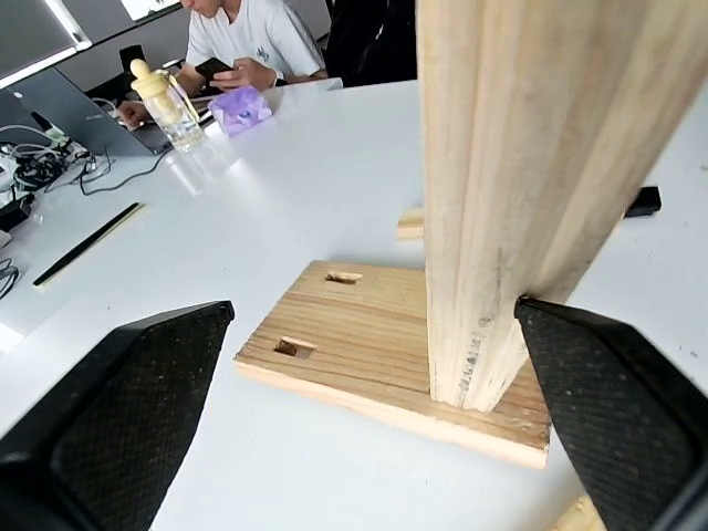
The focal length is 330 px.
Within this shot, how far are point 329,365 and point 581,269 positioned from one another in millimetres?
183

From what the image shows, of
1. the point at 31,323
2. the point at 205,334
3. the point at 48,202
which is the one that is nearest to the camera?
the point at 205,334

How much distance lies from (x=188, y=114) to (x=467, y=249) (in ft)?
2.867

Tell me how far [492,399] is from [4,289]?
76.6 centimetres

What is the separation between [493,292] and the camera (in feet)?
0.314

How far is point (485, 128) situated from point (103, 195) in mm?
898

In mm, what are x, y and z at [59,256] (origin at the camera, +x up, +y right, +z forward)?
(54, -527, 577)

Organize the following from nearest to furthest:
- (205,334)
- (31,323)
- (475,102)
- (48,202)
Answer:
(475,102)
(205,334)
(31,323)
(48,202)

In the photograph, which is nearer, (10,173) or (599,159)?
(599,159)

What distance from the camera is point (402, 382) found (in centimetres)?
21.7

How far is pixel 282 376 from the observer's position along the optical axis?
24.6cm

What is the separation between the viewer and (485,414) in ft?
0.627

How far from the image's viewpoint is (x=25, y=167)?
2.758 feet

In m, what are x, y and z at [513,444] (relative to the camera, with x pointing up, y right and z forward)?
(-0.084, 0.080, 0.180)

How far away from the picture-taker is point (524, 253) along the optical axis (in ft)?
0.272

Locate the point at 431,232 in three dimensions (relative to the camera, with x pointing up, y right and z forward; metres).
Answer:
(0.014, 0.018, 0.089)

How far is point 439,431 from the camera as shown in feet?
0.672

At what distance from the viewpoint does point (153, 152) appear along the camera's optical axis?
804mm

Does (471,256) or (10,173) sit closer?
(471,256)

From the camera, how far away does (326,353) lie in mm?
247

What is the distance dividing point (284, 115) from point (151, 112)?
28.1 cm

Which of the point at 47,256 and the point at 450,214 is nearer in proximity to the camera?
the point at 450,214

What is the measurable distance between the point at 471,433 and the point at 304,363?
0.400 feet
